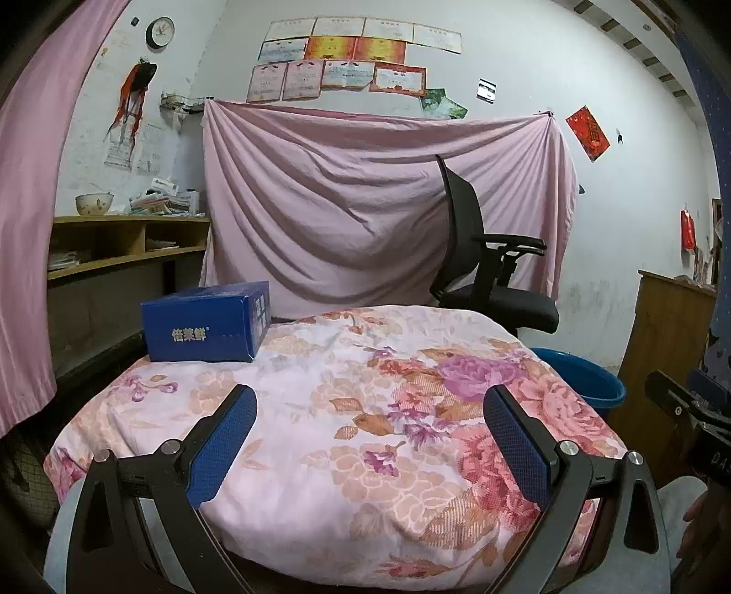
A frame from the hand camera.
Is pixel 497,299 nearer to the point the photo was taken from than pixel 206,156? yes
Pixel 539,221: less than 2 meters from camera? yes
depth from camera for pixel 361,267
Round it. roughly 1.25 meters
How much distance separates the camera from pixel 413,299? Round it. roughly 1.30 meters
